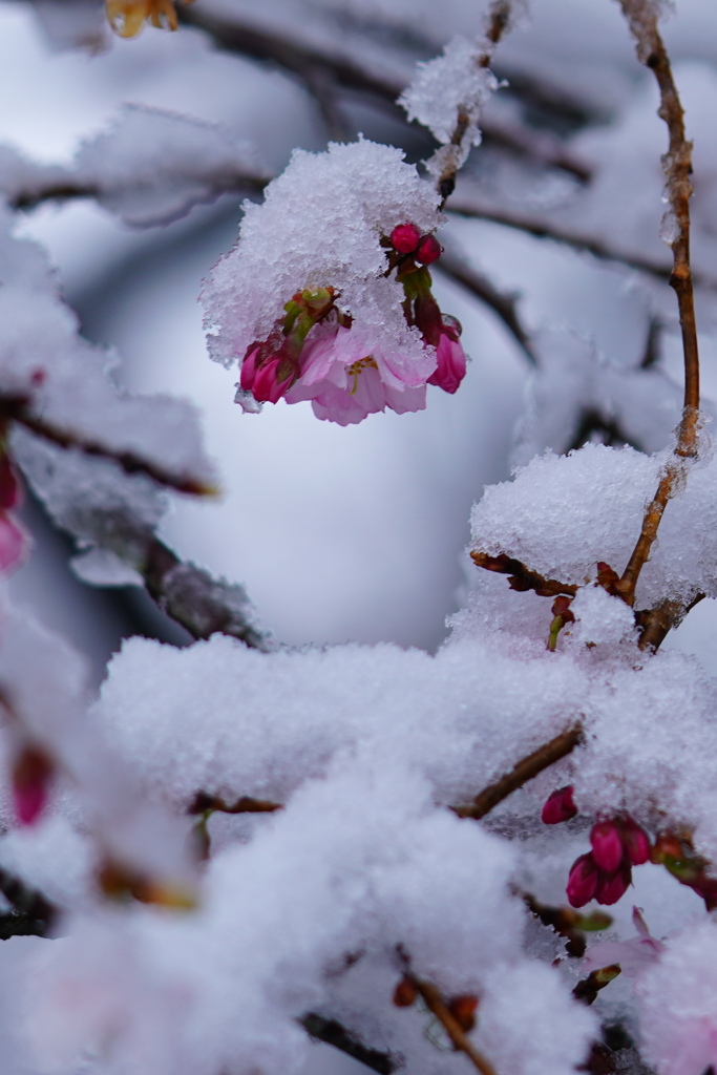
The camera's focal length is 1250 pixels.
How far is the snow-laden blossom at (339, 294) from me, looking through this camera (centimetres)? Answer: about 22.8 centimetres
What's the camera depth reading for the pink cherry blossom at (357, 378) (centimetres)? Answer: about 25.4 centimetres
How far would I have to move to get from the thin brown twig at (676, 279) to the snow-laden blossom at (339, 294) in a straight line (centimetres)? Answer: about 6.1 centimetres
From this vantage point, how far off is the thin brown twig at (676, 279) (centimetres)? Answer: about 22.5 centimetres
